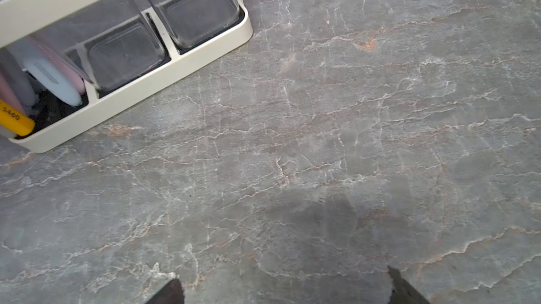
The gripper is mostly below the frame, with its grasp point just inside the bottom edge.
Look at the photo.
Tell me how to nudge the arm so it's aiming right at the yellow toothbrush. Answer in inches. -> Go 8.6 inches left and 1.2 inches up.
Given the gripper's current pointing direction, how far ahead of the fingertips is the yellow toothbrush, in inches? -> Roughly 4.6 inches.
